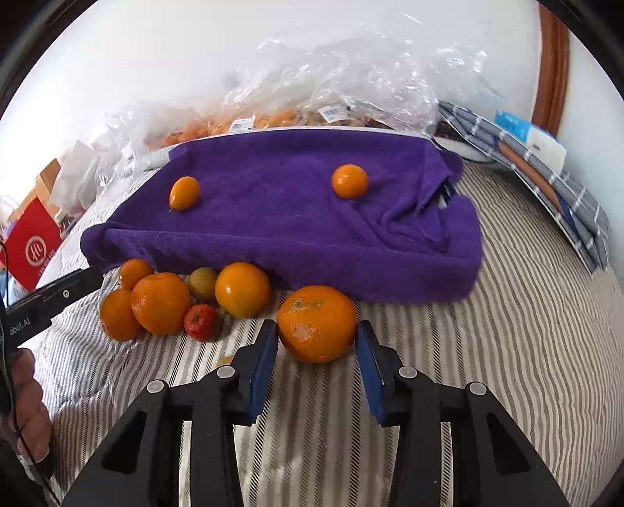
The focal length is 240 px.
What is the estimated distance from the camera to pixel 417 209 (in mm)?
183

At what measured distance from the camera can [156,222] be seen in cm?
21.8

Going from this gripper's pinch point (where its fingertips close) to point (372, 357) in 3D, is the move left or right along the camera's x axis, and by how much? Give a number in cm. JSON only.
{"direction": "right", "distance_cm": 2.1}

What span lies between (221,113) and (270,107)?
11.1cm

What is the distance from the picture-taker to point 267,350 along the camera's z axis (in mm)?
95

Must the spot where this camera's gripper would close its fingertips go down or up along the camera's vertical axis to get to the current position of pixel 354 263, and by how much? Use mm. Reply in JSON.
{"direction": "up", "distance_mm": 37}

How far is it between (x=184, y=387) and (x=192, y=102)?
54.8cm

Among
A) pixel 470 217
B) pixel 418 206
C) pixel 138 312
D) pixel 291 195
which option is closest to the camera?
pixel 138 312

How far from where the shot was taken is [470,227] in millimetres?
140

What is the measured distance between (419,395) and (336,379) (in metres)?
0.062

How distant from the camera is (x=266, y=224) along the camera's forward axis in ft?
0.648

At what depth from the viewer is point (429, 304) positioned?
14.2cm

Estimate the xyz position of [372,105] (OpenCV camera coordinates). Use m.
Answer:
(0.082, -0.229, 0.284)

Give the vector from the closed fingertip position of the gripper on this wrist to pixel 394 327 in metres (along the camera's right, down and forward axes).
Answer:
(0.046, 0.001, 0.005)

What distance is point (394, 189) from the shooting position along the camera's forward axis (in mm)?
214

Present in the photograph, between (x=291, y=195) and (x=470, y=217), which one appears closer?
(x=470, y=217)

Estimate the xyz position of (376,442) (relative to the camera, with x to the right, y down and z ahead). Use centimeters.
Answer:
(3.0, 8.8, 9.2)

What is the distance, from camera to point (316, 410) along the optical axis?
10.7 cm

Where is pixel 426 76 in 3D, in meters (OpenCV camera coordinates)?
(0.148, -0.250, 0.219)

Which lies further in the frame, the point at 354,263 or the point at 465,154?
the point at 465,154

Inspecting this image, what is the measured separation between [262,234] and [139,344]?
131 millimetres

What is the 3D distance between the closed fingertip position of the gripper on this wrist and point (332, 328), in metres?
0.024

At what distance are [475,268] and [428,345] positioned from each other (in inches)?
2.08

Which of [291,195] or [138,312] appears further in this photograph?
[291,195]

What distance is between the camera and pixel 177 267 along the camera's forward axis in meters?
0.167

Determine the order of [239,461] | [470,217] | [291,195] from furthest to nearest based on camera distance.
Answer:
[291,195]
[470,217]
[239,461]

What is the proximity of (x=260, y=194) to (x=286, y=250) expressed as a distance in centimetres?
12.2
